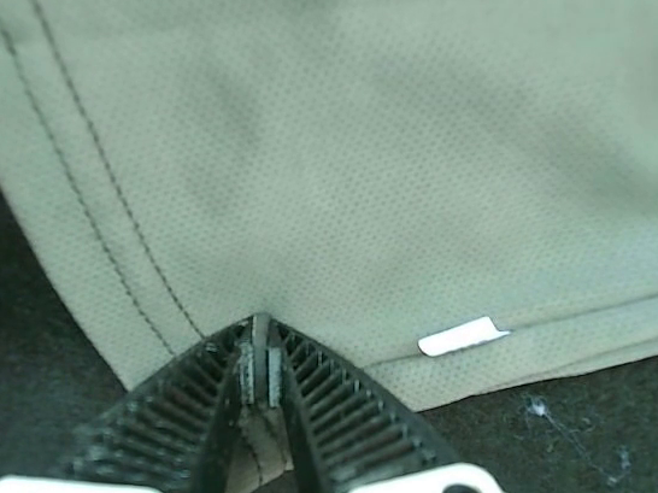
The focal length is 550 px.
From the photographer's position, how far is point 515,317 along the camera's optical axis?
0.15 m

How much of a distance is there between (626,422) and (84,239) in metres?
0.15

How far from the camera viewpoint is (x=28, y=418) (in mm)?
131

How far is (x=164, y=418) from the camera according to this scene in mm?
104

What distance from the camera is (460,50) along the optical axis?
0.14m

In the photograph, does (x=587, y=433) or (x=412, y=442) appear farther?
(x=587, y=433)

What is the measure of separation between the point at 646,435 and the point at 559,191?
2.78 inches

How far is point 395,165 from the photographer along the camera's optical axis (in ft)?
0.46

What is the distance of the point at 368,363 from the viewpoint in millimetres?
146

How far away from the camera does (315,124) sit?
0.449 ft

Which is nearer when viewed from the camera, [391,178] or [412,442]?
[412,442]

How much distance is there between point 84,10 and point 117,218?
4.9cm

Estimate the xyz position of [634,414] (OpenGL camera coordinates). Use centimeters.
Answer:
(8.2, -4.5, -15.0)

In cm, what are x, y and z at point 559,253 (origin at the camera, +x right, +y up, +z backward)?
(6.3, -0.2, -15.2)

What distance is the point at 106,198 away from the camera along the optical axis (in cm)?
13.3

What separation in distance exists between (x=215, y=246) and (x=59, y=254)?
0.04 m

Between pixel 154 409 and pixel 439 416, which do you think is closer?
pixel 154 409

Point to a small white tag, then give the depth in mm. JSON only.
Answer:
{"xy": [458, 338], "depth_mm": 149}
